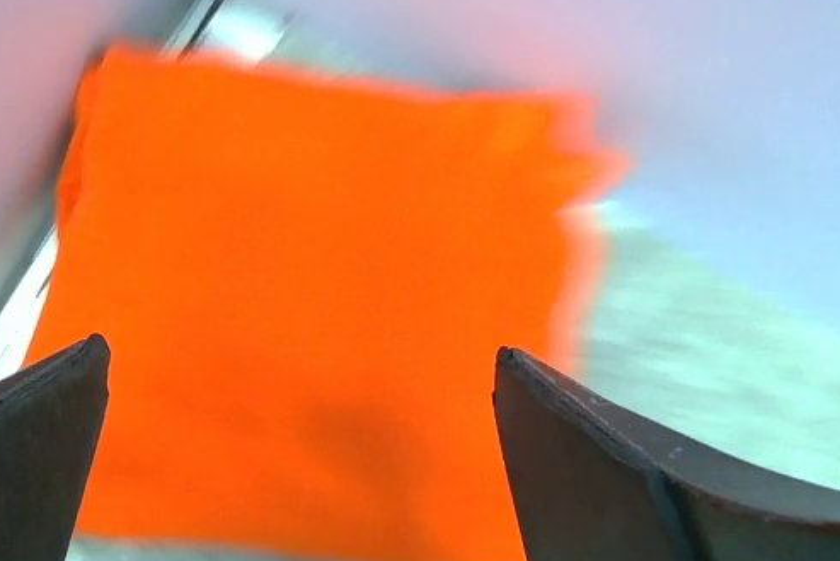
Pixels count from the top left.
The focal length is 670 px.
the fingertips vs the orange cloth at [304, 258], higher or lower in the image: lower
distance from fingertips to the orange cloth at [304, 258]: 17.4 cm
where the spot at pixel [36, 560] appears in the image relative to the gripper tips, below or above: below
